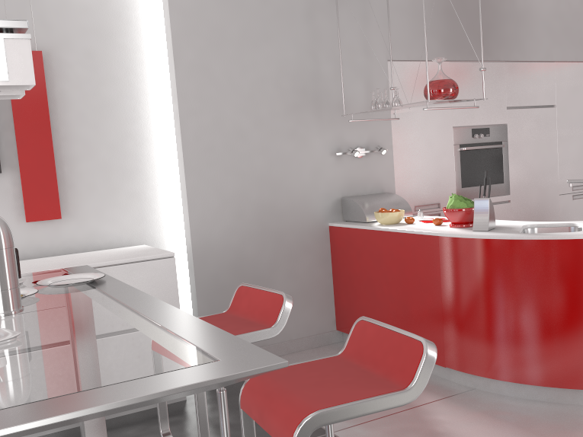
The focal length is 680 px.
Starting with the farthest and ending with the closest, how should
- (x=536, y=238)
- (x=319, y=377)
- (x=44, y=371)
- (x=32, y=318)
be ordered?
(x=536, y=238), (x=319, y=377), (x=32, y=318), (x=44, y=371)

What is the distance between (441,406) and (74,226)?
2.45 m

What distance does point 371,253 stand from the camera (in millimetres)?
4416

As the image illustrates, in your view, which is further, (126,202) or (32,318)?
(126,202)

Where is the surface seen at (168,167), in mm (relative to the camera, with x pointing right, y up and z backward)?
(-811, 334, -4509)

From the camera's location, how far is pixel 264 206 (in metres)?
4.62

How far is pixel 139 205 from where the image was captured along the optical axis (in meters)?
4.43

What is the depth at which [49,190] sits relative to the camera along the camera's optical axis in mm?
4110

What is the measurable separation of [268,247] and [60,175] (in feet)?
4.63

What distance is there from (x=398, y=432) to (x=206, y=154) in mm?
2144

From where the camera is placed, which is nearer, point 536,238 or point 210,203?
point 536,238

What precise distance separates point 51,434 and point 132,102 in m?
2.07

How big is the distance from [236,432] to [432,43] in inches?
132

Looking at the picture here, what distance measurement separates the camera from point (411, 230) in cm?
402

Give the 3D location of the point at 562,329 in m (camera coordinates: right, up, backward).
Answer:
(1.36, -0.56, -3.35)

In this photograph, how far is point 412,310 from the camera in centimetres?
409

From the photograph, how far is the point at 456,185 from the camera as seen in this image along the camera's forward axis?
17.7 ft

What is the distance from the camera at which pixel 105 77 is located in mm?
4297

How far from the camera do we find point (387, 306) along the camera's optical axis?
4317 mm

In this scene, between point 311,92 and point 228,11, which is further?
point 311,92

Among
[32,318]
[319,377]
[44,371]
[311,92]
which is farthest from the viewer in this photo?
[311,92]

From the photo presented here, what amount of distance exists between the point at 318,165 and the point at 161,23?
141cm

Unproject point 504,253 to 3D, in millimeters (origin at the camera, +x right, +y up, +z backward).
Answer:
(1103, -184, -3472)
